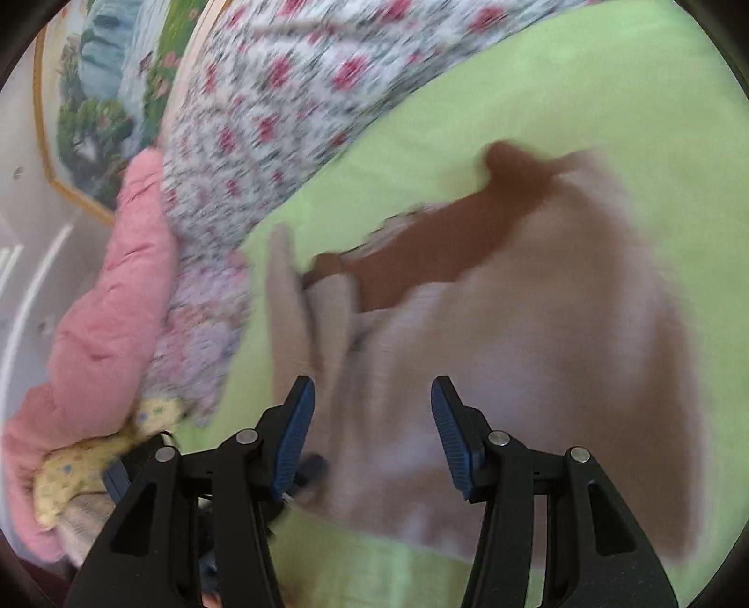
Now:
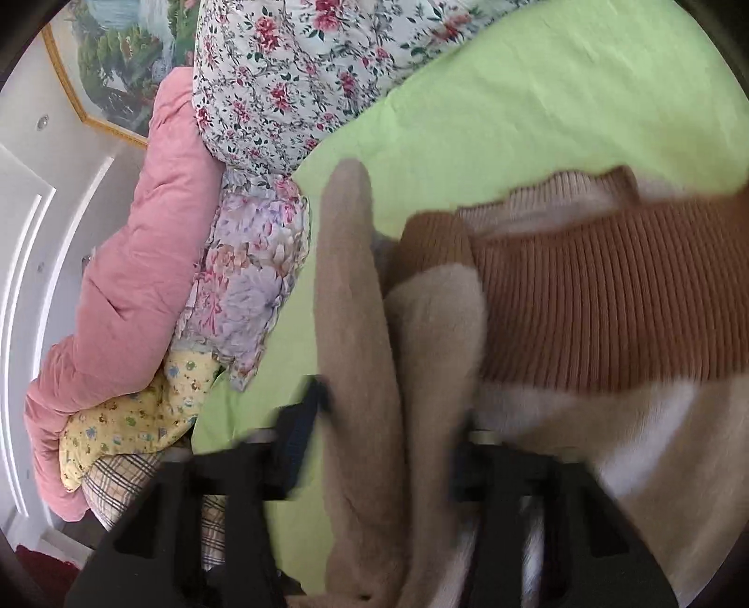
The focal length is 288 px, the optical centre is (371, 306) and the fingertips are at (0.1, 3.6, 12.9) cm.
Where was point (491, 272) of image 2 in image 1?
[354, 273]
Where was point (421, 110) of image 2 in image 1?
[322, 194]
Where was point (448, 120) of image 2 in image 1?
[336, 199]
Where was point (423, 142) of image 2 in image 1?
[324, 215]
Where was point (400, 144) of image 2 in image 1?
[311, 218]
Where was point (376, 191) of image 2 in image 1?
[297, 248]
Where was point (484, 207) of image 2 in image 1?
[353, 250]
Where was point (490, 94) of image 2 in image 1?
[358, 180]
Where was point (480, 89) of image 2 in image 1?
[353, 177]
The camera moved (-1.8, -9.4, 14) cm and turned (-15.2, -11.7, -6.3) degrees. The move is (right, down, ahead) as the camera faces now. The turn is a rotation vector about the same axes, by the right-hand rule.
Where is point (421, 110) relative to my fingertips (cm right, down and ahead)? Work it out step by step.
In image 1: (322, 194)
Lens distortion: too large to triangulate
Estimated depth: about 23.9 cm
Right of the camera: about 5.1 cm
Down from the camera: about -19.9 cm
Offset = (right, down, depth) - fingertips = (5.1, -19.9, 23.9) - (0.1, 3.6, 12.9) = (5.0, -23.5, 11.0) cm
Would closing now pinch that exact spot? no
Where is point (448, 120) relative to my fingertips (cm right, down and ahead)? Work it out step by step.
In image 1: (336, 199)
Lens distortion: too large to triangulate
Estimated depth: about 21.8 cm
Right of the camera: about 7.1 cm
Down from the camera: about -17.2 cm
Offset = (right, down, depth) - fingertips = (7.1, -17.2, 21.8) - (0.1, 3.6, 12.9) = (7.0, -20.8, 8.9) cm
Would closing now pinch that exact spot? no
